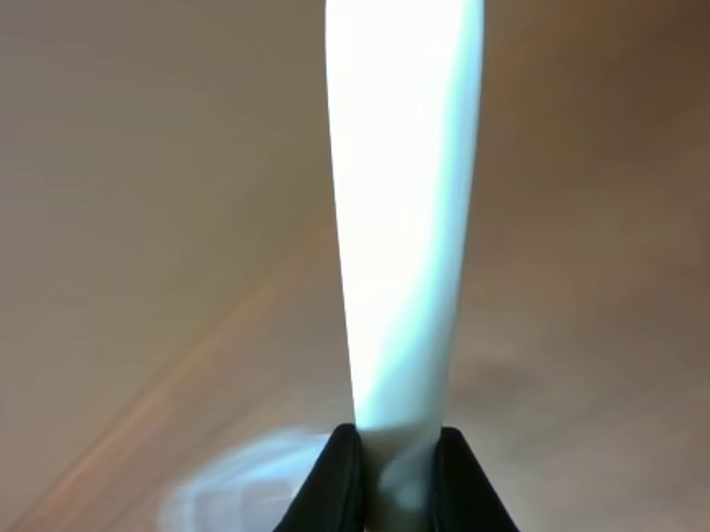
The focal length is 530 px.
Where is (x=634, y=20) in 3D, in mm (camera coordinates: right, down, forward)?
(160, -141, 286)

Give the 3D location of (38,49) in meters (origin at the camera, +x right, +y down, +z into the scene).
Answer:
(-0.143, -0.098, 0.248)

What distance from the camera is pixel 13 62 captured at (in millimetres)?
249

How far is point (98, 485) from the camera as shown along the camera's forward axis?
599 mm

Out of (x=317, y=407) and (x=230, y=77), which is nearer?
(x=230, y=77)

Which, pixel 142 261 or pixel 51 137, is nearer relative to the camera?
pixel 51 137

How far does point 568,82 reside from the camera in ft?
1.008

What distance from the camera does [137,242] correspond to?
38.0cm

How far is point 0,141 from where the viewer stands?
10.98 inches

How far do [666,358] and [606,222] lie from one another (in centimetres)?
7.8

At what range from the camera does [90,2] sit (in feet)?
0.783

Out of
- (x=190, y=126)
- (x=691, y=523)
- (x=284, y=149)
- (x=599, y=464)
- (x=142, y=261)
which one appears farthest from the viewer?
(x=142, y=261)

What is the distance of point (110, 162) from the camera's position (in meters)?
0.315

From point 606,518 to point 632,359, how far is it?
8.1cm

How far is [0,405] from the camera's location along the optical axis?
488 mm

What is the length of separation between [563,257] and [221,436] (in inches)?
13.10

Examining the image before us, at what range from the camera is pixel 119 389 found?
0.548 metres

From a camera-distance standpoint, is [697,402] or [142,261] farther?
[142,261]

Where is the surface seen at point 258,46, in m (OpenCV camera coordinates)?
(-0.051, -0.118, 0.287)

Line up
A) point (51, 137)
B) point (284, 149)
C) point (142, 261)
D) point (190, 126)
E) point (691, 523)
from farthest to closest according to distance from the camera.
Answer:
point (142, 261)
point (284, 149)
point (190, 126)
point (51, 137)
point (691, 523)

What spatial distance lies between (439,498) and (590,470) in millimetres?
238

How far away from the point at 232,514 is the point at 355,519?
425 millimetres

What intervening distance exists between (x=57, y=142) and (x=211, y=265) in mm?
164
